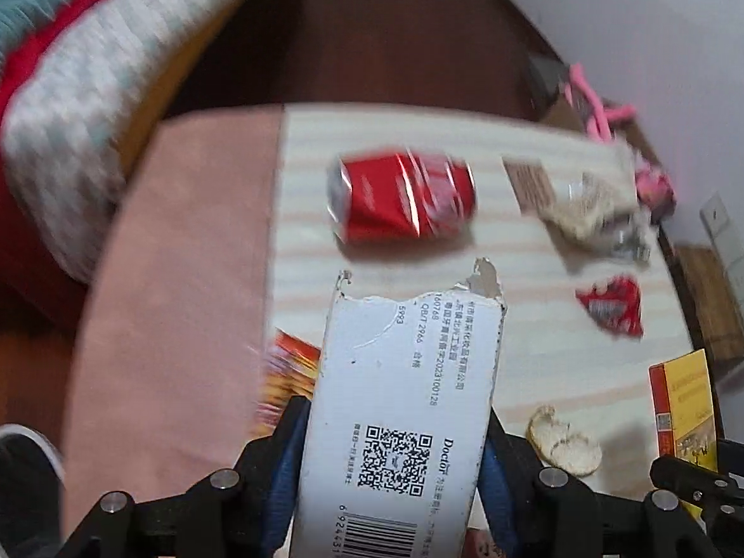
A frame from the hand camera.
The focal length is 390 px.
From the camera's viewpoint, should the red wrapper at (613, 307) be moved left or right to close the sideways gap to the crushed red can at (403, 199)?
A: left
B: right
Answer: A
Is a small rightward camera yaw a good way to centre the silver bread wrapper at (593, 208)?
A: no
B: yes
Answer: B
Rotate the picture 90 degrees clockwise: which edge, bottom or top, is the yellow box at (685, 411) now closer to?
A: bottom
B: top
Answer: A
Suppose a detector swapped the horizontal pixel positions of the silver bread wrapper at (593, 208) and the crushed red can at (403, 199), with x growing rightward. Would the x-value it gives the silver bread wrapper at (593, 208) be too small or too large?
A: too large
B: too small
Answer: B
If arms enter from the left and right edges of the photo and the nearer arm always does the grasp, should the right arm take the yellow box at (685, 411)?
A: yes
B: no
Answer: A
